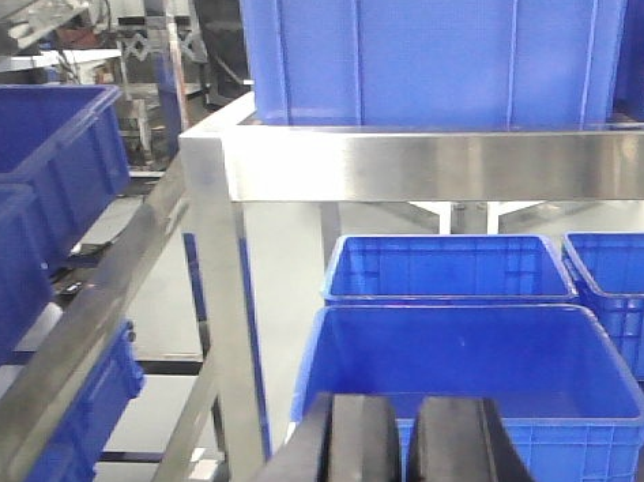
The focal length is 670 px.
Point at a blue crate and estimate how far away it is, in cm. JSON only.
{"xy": [373, 270], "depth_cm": 138.9}
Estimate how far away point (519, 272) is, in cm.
137.3
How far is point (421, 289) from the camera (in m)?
1.390
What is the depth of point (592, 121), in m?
0.600
